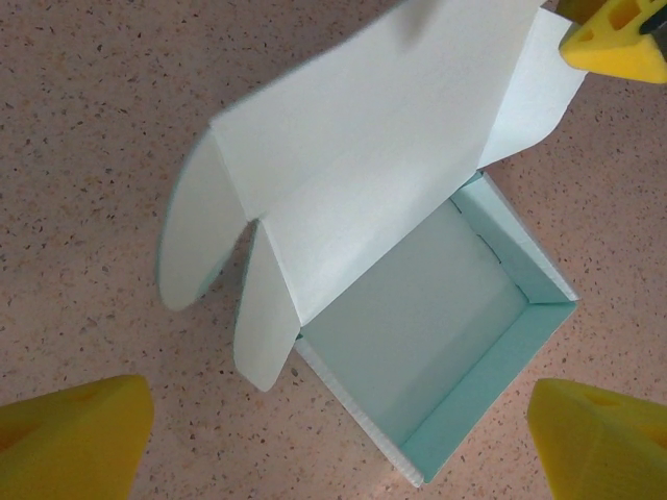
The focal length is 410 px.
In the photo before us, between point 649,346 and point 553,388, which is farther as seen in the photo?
point 649,346

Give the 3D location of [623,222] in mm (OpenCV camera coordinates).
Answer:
(235, -22, 325)

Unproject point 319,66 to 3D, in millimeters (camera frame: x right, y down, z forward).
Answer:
(-3, -39, 87)

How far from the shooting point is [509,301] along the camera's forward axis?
0.931 feet

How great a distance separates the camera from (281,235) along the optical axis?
4.90 inches

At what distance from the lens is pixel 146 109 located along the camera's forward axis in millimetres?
237

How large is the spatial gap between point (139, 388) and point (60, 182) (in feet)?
0.594

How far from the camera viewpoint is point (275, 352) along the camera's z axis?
172 millimetres

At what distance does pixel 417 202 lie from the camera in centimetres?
20.9

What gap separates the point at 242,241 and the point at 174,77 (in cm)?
10.8

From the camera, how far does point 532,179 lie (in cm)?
30.6

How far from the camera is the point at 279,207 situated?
0.113 meters

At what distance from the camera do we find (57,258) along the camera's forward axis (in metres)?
0.214

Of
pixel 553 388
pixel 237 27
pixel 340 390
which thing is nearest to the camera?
pixel 553 388

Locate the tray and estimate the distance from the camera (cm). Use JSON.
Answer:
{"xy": [447, 324], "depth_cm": 26.9}

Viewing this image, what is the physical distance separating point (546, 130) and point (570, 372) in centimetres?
17.8

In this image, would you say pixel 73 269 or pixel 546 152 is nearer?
pixel 73 269

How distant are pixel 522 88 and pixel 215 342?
0.206m
